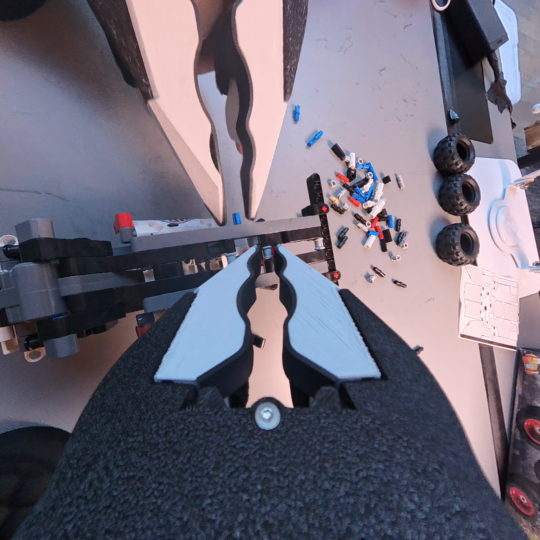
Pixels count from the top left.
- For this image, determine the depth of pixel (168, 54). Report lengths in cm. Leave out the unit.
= 9.3
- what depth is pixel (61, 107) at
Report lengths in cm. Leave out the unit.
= 17.4
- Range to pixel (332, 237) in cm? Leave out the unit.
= 25.0
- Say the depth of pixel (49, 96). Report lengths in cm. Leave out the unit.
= 17.2
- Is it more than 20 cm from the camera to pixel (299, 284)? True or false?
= False.
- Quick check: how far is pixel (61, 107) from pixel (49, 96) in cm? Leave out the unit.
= 1.0
